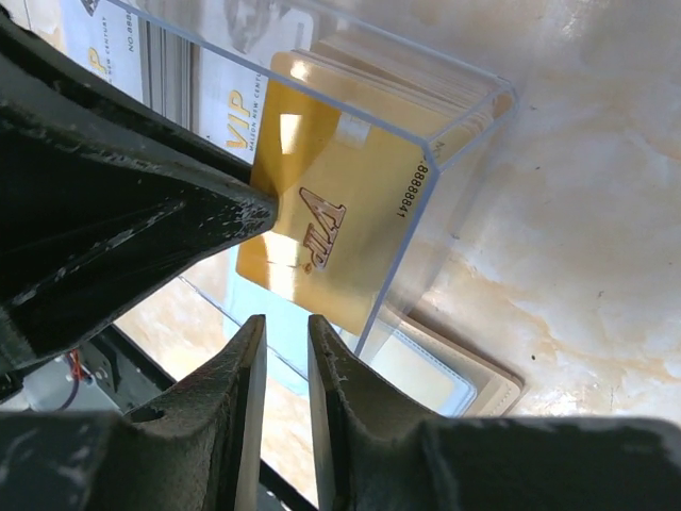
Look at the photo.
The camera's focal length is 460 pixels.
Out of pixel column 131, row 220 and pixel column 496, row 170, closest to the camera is pixel column 131, row 220.
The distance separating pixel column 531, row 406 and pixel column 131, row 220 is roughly 16 centimetres.
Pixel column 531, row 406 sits 19 centimetres from the camera.
